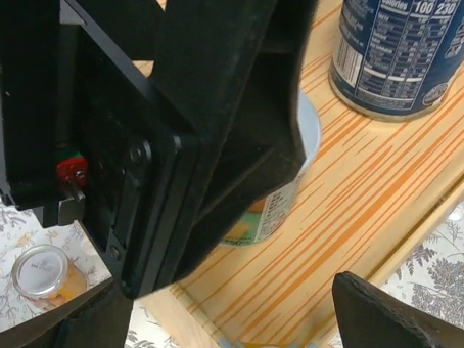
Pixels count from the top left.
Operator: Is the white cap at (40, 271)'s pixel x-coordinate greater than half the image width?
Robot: No.
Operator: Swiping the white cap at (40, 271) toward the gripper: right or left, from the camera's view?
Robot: Right.
